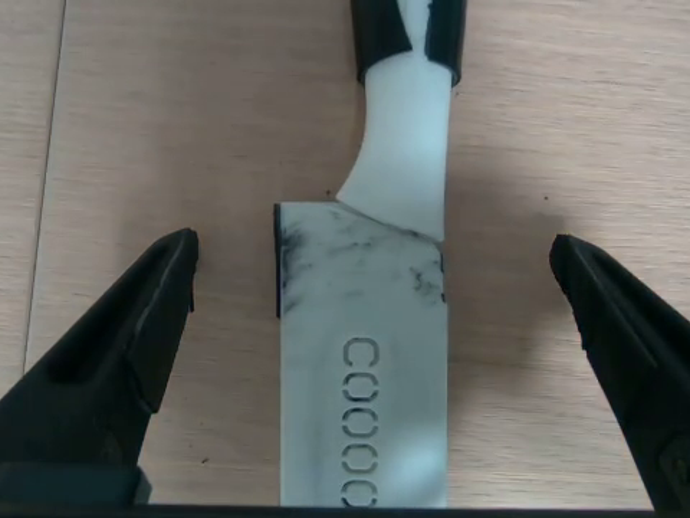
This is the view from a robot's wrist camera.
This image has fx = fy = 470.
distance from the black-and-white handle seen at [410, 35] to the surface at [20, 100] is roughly 127 millimetres
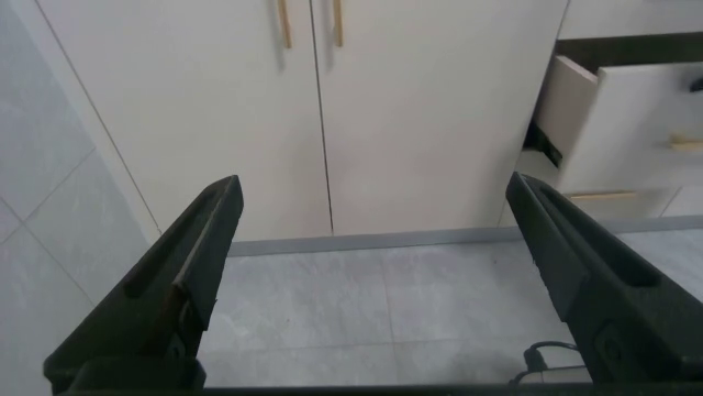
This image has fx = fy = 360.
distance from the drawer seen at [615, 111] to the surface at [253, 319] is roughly 876 millimetres
